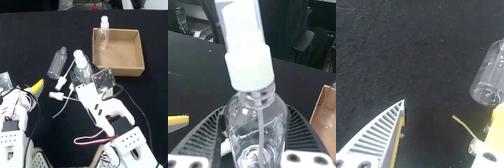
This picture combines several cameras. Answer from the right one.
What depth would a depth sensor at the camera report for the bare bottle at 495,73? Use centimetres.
Approx. 18.2 cm
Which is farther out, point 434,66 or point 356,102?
Point 434,66
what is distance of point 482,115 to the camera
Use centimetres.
Approx. 19.2 cm
